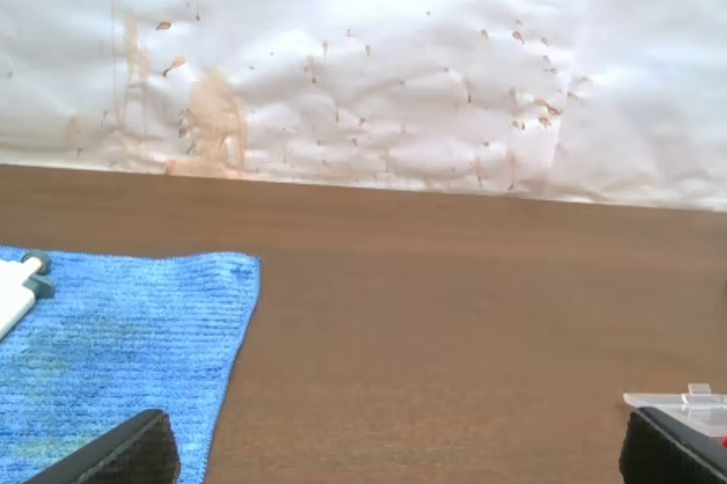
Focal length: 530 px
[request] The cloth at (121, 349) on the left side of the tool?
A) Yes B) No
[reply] A) Yes
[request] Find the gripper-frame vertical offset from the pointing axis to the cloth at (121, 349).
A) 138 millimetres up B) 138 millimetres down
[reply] B) 138 millimetres down
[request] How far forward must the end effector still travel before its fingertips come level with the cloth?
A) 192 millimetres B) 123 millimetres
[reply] A) 192 millimetres
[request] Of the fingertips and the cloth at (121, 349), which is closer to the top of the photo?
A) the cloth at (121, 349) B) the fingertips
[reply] A) the cloth at (121, 349)
